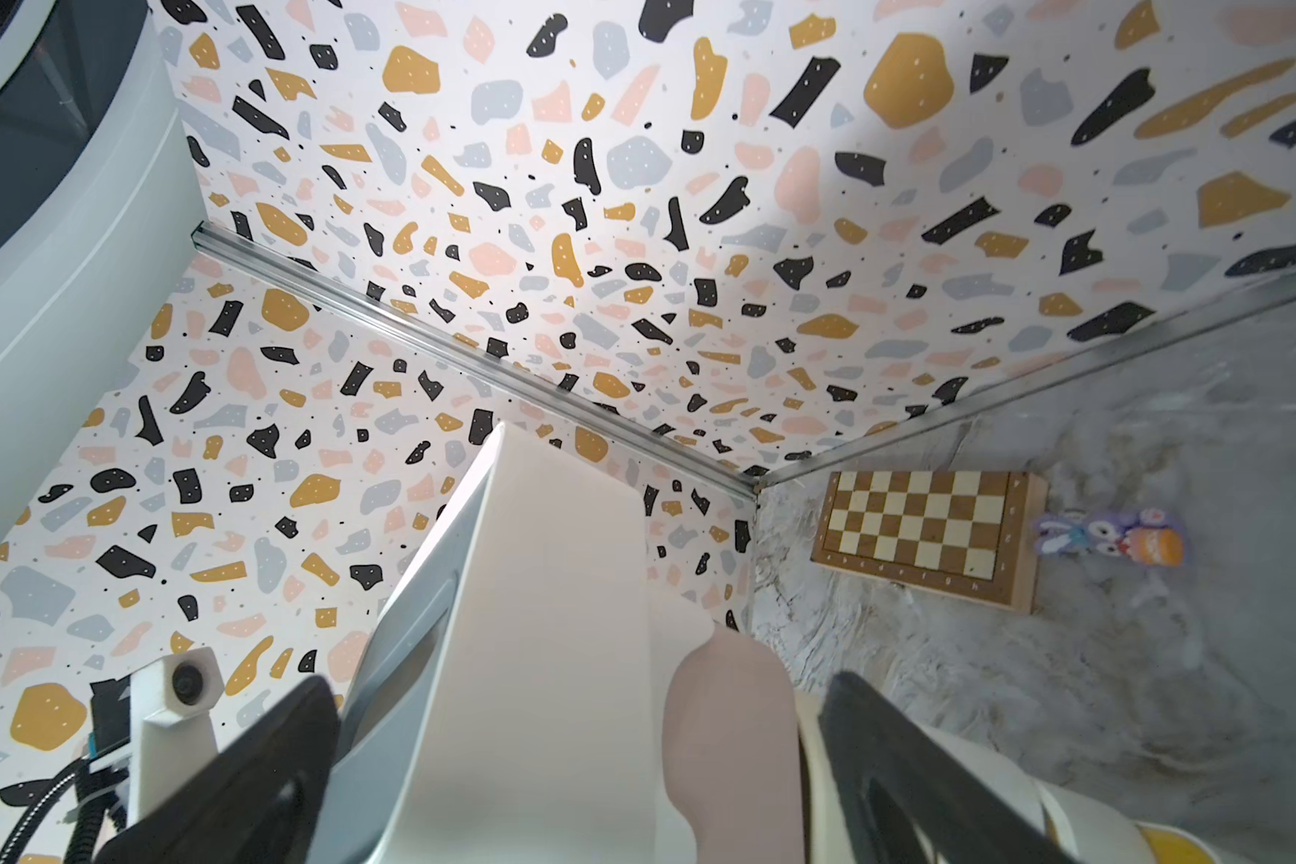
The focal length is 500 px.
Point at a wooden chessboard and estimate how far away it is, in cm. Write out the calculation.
Location: (930, 531)
Opposite edges: (826, 496), (1033, 545)
Apparent size = √((1033 − 826)² + (545 − 496)²) = 213 px
Real size ≈ 23.1 cm
Distance = focal length × real size / apparent size = 500 × 23.1 / 213 = 54.2 cm
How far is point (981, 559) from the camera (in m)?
0.478
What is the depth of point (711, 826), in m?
0.156
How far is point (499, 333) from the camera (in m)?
0.748
